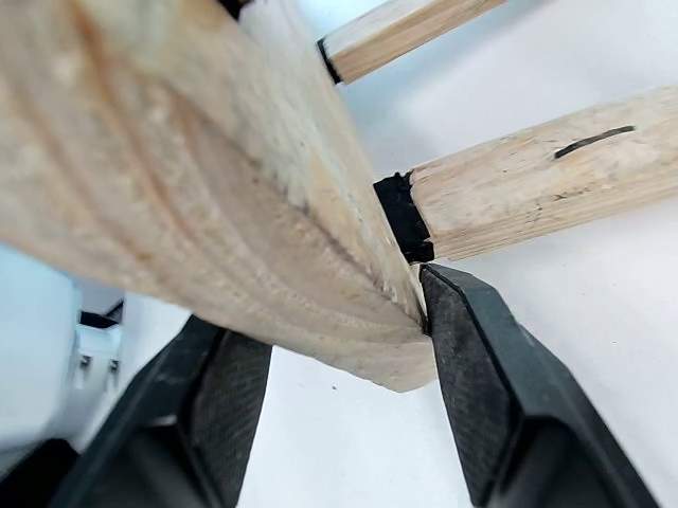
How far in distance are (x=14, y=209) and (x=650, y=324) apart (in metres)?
0.169

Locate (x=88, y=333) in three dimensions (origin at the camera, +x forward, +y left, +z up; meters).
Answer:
(0.264, 0.211, -0.057)

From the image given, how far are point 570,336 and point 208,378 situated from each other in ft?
0.418

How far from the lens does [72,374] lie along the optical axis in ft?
0.796

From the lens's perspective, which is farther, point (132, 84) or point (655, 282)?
point (655, 282)

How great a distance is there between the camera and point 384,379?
107mm

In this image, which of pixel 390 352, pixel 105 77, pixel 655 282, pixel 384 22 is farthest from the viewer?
pixel 384 22

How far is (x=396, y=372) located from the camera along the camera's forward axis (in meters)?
0.104

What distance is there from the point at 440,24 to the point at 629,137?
0.480ft

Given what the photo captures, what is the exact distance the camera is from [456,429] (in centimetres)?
7.1

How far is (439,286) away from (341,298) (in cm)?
2.9

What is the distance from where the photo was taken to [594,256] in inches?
4.80

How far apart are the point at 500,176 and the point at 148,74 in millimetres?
105

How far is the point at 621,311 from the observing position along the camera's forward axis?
0.386 feet

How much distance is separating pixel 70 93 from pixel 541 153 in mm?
121

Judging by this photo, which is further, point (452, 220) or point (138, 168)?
point (452, 220)

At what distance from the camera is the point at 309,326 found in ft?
0.211

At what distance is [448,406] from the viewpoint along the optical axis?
2.97 inches

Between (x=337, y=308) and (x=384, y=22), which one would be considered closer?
(x=337, y=308)

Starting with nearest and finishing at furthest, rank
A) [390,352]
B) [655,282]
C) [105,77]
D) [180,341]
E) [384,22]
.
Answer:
1. [105,77]
2. [180,341]
3. [390,352]
4. [655,282]
5. [384,22]

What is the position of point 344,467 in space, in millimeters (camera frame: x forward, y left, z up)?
(142, 0, -90)

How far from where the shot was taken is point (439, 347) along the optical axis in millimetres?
80

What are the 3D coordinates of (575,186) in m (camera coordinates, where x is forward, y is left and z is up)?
(0.104, -0.074, 0.025)
